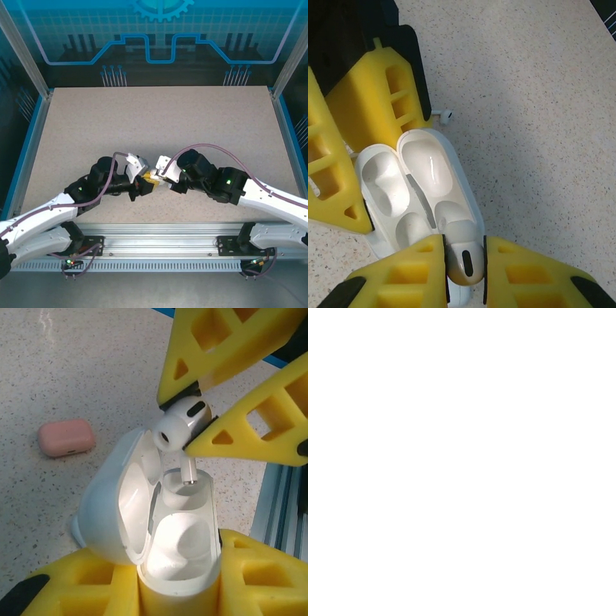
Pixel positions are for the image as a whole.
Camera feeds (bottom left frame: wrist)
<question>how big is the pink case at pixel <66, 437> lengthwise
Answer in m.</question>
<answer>0.059 m</answer>
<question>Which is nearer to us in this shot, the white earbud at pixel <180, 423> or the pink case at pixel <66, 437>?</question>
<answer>The white earbud</answer>
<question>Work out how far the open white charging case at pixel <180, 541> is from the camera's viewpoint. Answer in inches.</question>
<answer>3.1 in</answer>
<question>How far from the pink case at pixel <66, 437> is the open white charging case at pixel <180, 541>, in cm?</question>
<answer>27.0 cm</answer>
